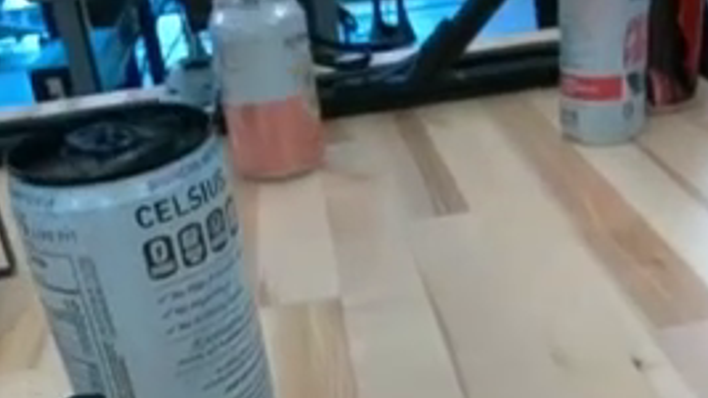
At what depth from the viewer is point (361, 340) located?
0.40 m

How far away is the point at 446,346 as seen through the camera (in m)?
0.39

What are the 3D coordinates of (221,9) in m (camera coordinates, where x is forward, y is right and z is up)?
(0.560, -0.085, 0.120)

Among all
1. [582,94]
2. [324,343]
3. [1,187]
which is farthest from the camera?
[1,187]

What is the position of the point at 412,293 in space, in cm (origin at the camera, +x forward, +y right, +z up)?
(43.5, 2.9, -4.8)

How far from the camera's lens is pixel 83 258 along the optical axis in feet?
0.64

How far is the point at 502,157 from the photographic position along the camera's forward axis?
58.5 centimetres

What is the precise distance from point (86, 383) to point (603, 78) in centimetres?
43.5

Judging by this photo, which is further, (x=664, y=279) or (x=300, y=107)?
(x=300, y=107)

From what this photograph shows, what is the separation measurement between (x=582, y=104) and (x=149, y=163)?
43.3cm

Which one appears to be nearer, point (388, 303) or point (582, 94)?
point (388, 303)

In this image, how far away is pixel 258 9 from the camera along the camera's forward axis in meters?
0.56

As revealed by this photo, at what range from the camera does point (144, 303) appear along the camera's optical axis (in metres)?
0.20

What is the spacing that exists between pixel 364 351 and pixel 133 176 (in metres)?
0.22

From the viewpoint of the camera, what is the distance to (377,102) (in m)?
0.70

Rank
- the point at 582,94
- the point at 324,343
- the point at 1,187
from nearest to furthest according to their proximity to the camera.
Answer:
the point at 324,343 → the point at 582,94 → the point at 1,187

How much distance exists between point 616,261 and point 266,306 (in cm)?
18.1

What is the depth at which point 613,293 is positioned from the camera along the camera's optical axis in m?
0.41

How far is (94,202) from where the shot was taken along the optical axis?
19.1cm

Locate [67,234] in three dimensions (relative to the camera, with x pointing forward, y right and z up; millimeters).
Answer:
(194, -65, -8)

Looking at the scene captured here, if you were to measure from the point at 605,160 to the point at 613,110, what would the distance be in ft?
0.12

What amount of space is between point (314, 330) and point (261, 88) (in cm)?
20.9

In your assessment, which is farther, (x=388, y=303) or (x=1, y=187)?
(x=1, y=187)
